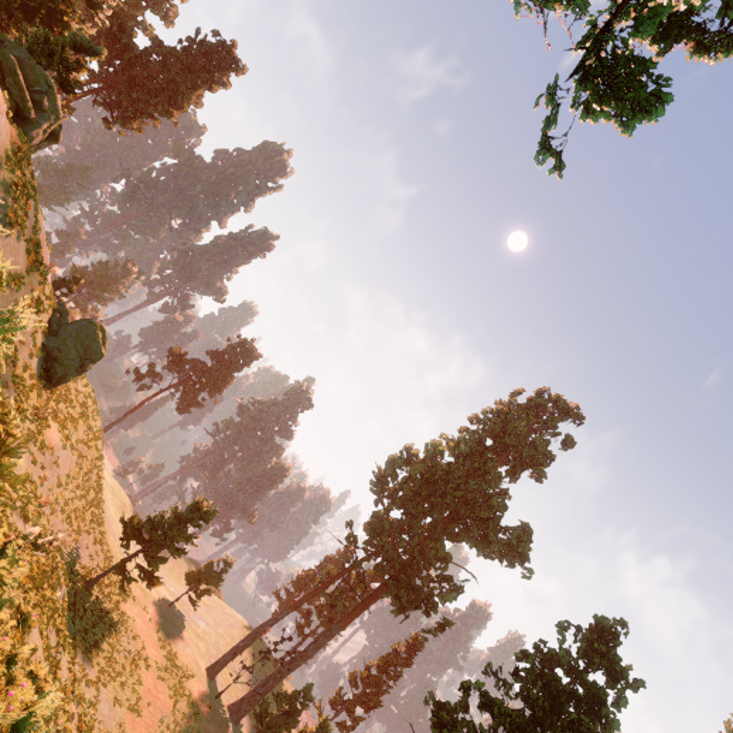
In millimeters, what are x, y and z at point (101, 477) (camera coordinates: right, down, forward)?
(-19128, 8191, 32348)

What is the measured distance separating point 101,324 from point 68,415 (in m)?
5.89

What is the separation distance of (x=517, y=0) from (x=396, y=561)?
37.5 metres

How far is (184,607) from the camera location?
4231 centimetres

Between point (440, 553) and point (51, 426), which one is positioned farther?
point (440, 553)

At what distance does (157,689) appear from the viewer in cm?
2640

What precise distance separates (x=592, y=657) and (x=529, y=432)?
29301mm

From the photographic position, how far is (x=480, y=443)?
41808 millimetres

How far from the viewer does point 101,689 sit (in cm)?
2283

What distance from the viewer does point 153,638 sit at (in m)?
29.8

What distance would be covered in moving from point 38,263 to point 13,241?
450 centimetres

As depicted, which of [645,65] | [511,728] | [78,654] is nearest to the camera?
[645,65]

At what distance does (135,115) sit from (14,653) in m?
50.9

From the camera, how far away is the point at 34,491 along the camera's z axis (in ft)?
65.8

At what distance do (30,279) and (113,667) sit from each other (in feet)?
70.8

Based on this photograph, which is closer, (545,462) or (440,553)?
(440,553)

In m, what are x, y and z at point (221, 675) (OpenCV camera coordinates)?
(-12.80, 27.59, 38.40)

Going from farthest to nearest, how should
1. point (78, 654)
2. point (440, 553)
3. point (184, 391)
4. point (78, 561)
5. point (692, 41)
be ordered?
point (184, 391) → point (440, 553) → point (78, 561) → point (78, 654) → point (692, 41)

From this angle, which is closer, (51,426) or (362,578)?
(51,426)

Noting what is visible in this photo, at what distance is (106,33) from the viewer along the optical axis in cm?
4215

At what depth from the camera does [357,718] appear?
45736 millimetres

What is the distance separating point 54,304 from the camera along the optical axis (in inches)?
967

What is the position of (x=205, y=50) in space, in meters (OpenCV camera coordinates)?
(-15.10, -29.60, 45.10)
